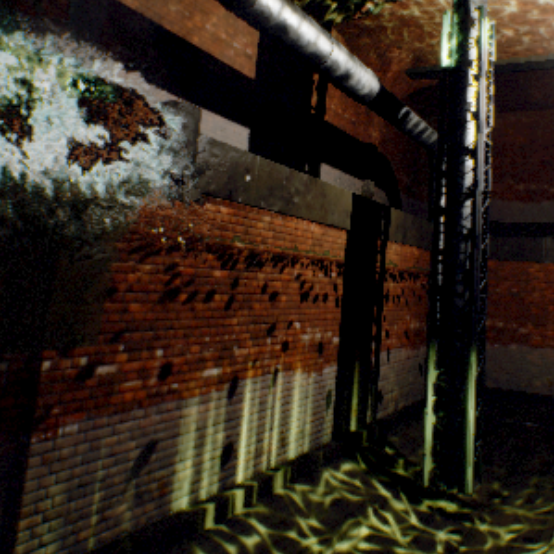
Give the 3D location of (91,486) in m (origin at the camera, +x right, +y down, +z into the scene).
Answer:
(-1.70, 1.90, 6.25)

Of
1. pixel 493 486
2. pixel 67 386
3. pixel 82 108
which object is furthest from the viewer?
pixel 493 486

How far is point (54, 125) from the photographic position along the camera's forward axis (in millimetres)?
5623

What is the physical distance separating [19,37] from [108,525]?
5717mm

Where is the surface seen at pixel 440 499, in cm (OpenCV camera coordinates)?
(275, 359, 1030)

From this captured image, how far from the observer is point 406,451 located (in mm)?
11813

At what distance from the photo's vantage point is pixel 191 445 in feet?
24.5

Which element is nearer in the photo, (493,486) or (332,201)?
(332,201)

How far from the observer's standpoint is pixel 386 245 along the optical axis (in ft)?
40.1

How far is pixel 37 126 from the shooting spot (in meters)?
5.75

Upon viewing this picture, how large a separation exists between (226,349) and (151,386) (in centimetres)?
132

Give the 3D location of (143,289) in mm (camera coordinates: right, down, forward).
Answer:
(-1365, 85, 6536)

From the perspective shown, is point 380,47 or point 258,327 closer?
point 258,327

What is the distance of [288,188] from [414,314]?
21.2ft

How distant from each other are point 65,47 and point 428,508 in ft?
28.6

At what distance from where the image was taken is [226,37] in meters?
10.8

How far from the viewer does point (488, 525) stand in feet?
30.9

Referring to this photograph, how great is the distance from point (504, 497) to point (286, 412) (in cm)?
445

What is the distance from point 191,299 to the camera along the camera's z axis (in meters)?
7.20

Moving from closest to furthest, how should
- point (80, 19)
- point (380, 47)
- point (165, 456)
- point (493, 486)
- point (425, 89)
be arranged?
point (165, 456), point (80, 19), point (493, 486), point (380, 47), point (425, 89)

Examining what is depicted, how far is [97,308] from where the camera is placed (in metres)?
6.05

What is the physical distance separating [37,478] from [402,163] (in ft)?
51.5

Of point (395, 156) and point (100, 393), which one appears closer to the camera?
point (100, 393)
